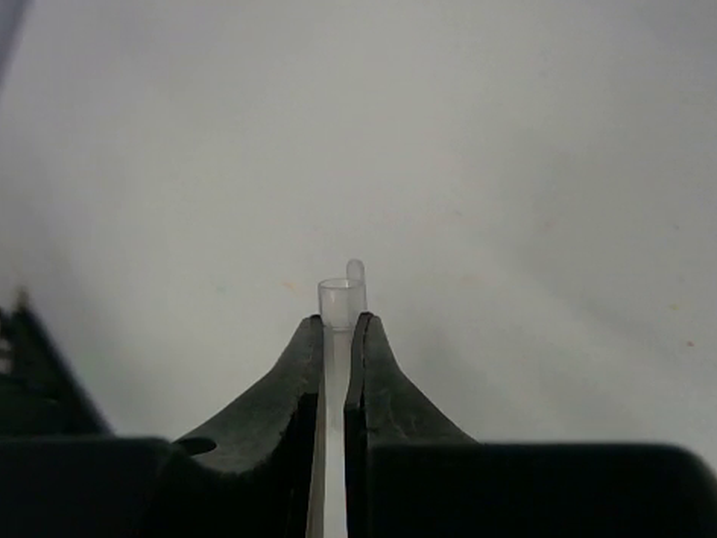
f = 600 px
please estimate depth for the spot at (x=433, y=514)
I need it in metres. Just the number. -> 0.032
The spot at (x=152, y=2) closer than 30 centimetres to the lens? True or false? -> False
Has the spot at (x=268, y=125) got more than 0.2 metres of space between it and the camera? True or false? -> True
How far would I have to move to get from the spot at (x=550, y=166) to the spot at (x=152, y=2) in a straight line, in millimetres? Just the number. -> 311
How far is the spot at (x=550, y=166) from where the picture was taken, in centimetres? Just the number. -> 23.0
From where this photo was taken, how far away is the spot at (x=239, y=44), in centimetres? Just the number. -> 34.7
